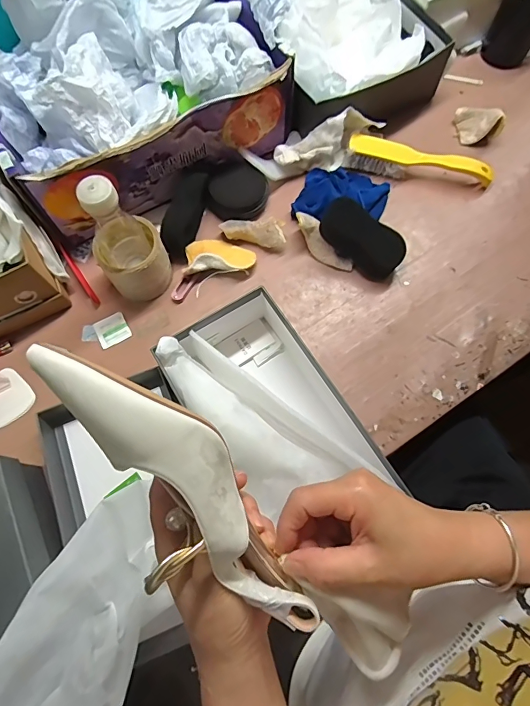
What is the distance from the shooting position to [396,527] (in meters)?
0.26

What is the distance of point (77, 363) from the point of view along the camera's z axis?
22.1cm

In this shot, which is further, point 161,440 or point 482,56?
point 482,56

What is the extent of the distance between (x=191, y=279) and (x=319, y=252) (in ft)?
0.63

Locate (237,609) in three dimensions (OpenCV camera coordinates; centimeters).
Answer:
(-1.7, 16.2, 26.3)

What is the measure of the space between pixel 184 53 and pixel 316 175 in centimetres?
24.3

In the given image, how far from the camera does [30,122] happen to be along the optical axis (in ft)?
1.88

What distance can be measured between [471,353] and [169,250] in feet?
1.46

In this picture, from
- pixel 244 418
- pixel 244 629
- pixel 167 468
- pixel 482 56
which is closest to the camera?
pixel 167 468

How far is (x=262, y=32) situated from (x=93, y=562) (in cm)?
66.4

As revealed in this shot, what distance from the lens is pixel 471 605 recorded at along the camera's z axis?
31.8cm

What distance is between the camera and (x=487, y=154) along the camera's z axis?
0.67 m

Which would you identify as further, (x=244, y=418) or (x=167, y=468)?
(x=244, y=418)

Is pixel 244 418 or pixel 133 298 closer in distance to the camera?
pixel 244 418

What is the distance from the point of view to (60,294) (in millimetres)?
571

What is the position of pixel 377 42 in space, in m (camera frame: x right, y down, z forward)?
(0.166, -0.457, 0.613)

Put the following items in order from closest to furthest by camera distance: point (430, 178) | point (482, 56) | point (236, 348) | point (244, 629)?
point (244, 629) → point (236, 348) → point (430, 178) → point (482, 56)

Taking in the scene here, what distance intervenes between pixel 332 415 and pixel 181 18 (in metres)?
0.57

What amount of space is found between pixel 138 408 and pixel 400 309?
18.20 inches

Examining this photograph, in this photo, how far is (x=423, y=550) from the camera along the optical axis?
10.18 inches

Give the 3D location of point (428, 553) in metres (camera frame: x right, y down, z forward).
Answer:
(0.101, 0.124, 0.258)

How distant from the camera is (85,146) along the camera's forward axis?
0.56 meters

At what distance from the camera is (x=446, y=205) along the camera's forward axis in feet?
2.15
